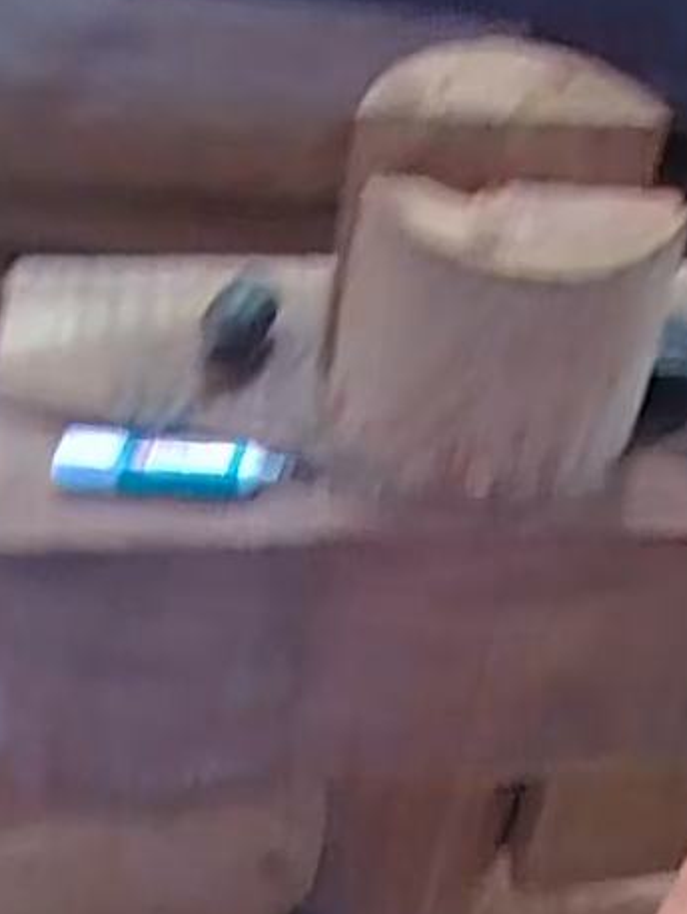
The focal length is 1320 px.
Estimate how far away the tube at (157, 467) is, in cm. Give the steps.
Edge pixels: (52, 452), (293, 471)
True size ≈ 12.8 cm
Apparent size = sqrt((293 - 52)^2 + (471 - 452)^2) = 242 px
Distance = focal length * true size / apparent size = 1320 * 12.8 / 242 = 69.8 cm
